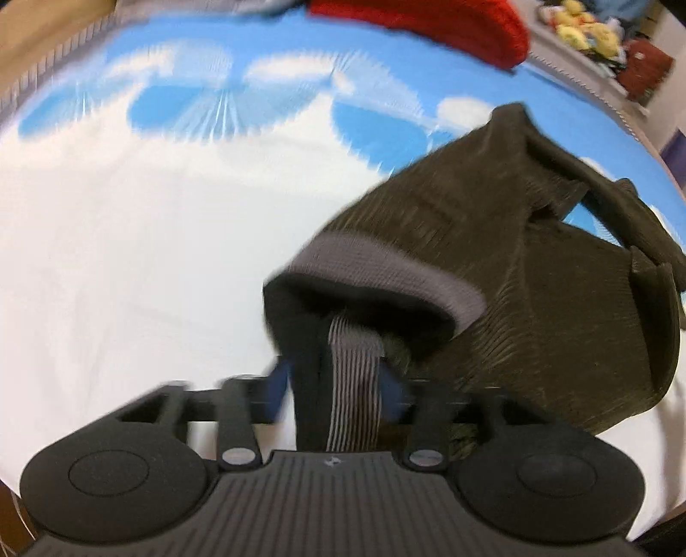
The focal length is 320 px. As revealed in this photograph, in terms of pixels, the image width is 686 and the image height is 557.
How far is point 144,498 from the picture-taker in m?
0.04

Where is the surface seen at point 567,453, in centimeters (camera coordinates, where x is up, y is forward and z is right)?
(-3.8, 5.1, 5.4)

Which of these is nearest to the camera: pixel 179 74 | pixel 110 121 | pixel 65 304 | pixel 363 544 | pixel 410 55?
pixel 363 544

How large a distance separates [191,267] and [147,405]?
213mm

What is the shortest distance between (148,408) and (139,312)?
198 mm

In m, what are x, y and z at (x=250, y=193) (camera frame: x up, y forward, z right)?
(0.102, 0.329, -0.093)

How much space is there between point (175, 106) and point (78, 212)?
239mm

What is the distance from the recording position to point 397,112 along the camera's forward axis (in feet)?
1.59

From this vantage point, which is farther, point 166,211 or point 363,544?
point 166,211

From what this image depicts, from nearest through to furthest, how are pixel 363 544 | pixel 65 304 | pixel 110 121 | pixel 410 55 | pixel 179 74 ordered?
pixel 363 544 < pixel 65 304 < pixel 110 121 < pixel 179 74 < pixel 410 55

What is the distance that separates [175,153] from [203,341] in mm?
256

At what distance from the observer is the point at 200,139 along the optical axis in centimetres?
36.3

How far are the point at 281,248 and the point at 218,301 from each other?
8.0 centimetres

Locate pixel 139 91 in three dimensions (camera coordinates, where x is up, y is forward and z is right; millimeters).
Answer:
(354, 413, -354)

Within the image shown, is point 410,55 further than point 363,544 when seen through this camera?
Yes

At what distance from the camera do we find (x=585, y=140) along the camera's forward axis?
67.0cm

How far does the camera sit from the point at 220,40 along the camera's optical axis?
57.0 cm

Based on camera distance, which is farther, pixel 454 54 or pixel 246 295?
pixel 454 54

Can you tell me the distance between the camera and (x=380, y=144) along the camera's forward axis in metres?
0.42

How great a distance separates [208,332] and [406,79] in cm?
61.8

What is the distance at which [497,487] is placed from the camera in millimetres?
48

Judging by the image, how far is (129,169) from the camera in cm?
31.6

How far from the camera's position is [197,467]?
5.4cm
